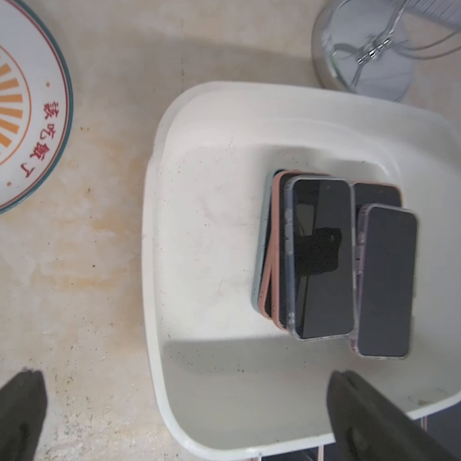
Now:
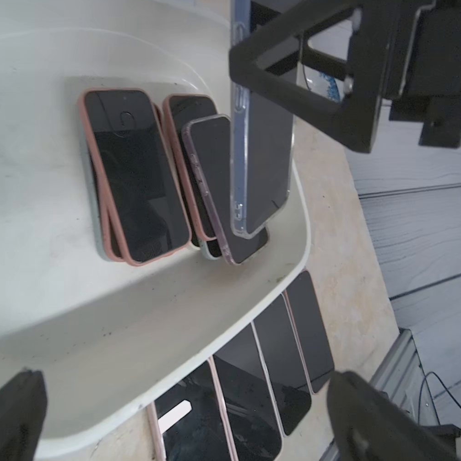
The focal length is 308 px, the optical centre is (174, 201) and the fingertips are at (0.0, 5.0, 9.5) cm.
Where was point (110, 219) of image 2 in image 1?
[270, 282]
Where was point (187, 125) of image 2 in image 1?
[368, 206]
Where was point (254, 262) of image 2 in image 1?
[398, 367]
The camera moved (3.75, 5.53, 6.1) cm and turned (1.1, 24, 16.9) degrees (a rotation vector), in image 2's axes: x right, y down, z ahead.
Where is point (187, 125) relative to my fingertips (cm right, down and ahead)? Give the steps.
In image 1: (368, 206)
Lens distortion: small, but non-square pixels can throw off triangulation
Depth ≈ 30.9 cm
Right of the camera ≈ 1.3 cm
Down from the camera ≈ -7.2 cm
Offset = (right, down, depth) - fingertips = (1.3, -7.2, 30.9) - (0.0, 5.0, 9.5) = (1.3, -12.2, 21.4) cm
Would closing now pinch that exact spot? no
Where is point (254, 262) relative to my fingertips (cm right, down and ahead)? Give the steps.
In image 1: (398, 367)
Lens distortion: small, but non-square pixels can throw off triangulation
Depth ≈ 34.2 cm
Right of the camera ≈ 8.9 cm
Down from the camera ≈ 6.3 cm
Offset = (right, down, depth) - fingertips = (8.9, 6.3, 34.2) - (0.0, 5.0, 9.5) = (8.9, 1.3, 24.7) cm
Would closing now pinch that exact spot? no
